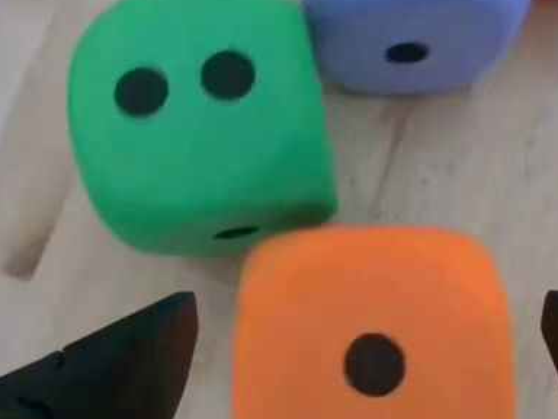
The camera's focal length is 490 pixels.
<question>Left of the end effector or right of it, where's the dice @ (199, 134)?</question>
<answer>Left for the dice @ (199, 134).</answer>
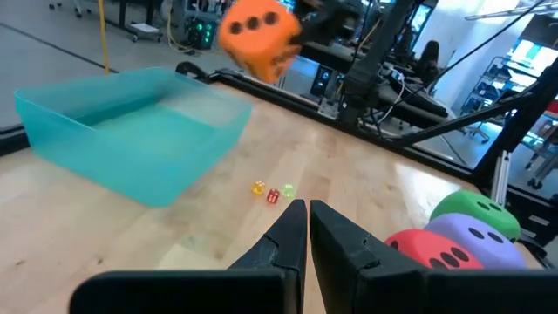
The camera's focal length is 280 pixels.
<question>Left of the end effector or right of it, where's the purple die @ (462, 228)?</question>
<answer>Right for the purple die @ (462, 228).</answer>
